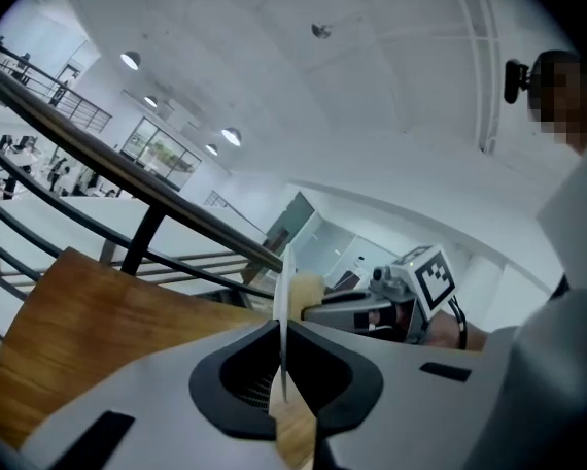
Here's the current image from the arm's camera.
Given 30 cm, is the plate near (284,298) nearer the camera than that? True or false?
true

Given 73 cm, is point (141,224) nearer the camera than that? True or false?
true

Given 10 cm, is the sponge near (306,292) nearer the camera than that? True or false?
false

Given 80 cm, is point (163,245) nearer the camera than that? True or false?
false

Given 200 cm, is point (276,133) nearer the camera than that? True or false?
false

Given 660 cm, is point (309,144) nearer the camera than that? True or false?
true

